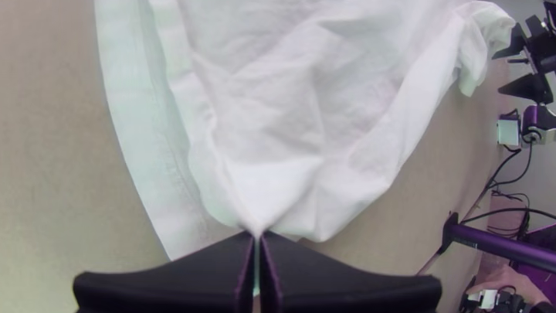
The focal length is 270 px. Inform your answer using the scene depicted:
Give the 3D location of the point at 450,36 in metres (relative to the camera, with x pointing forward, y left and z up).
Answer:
(0.268, -0.228, 0.156)

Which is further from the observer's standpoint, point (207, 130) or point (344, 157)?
point (344, 157)

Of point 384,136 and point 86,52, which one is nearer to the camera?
point 86,52

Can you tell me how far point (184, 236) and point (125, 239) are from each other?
38 millimetres

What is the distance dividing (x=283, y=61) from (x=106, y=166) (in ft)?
0.434

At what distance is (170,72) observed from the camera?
14.3cm

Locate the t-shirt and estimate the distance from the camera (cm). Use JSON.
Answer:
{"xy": [320, 93], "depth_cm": 19.1}

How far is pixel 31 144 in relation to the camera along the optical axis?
0.105 meters

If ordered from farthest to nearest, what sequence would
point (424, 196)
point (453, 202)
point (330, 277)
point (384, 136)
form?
point (453, 202) > point (424, 196) > point (384, 136) > point (330, 277)

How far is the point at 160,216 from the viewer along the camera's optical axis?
148 mm

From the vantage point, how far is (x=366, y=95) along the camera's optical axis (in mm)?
212

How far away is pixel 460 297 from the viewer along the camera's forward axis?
46.7 cm

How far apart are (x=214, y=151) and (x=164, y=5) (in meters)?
0.098

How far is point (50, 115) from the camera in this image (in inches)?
4.37

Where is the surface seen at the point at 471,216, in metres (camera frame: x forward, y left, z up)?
(0.394, -0.366, -0.105)

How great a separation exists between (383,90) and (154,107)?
18.8 cm

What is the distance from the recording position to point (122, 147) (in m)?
0.135

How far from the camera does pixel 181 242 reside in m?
0.155
